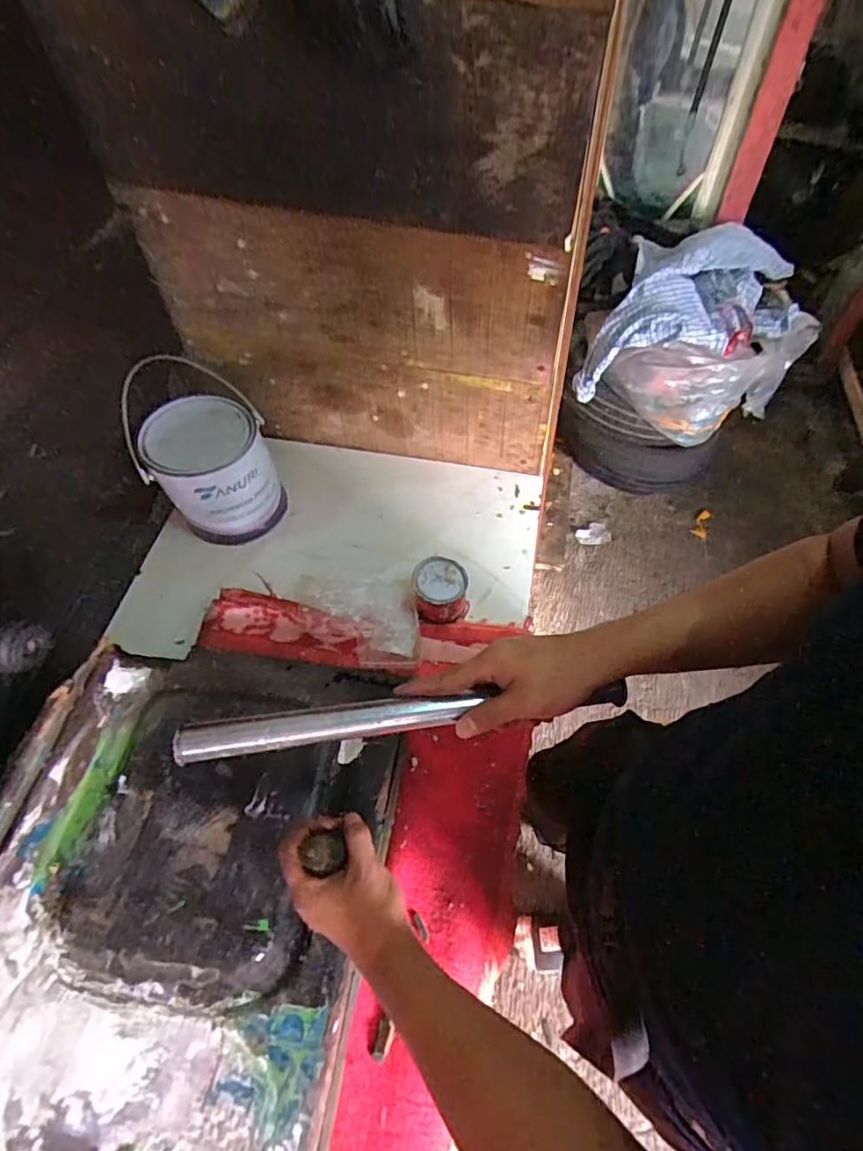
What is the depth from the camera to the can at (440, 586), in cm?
74.9
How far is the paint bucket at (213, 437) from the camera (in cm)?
75.5
